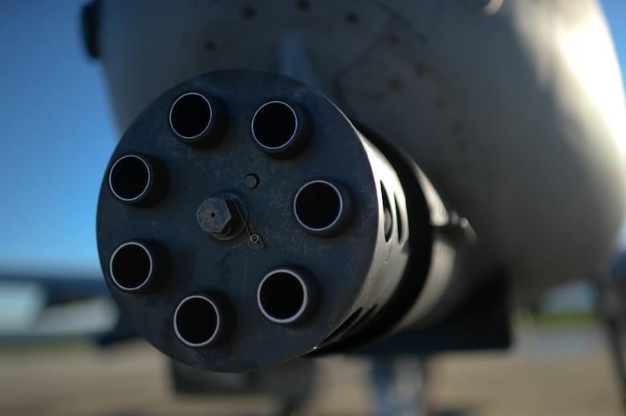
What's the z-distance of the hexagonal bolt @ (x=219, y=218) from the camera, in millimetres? The hexagonal bolt @ (x=219, y=218) sits about 598 mm away.
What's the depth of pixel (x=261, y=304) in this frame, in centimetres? It's roughly 58.9 cm from the lens.
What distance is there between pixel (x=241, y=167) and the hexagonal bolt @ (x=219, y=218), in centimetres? About 4.4 cm.
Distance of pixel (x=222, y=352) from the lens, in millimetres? Close to 611 mm.
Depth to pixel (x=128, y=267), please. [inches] 24.9 in or so.
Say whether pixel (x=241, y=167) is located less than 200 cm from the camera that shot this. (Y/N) Y.
